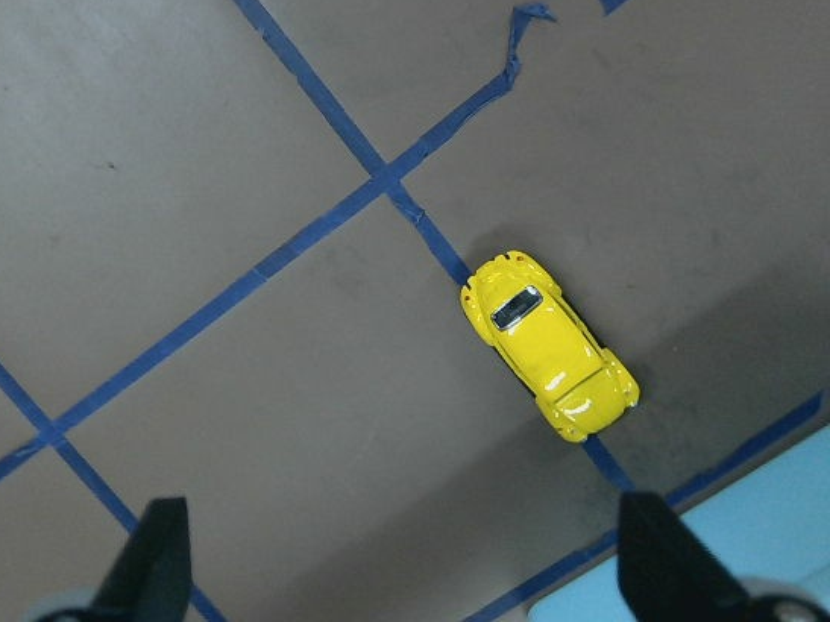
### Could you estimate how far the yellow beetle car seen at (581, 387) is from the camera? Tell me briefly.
About 327 mm from the camera.

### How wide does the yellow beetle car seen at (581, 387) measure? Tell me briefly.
Roughly 39 mm.

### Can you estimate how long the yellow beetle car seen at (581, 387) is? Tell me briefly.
97 mm.

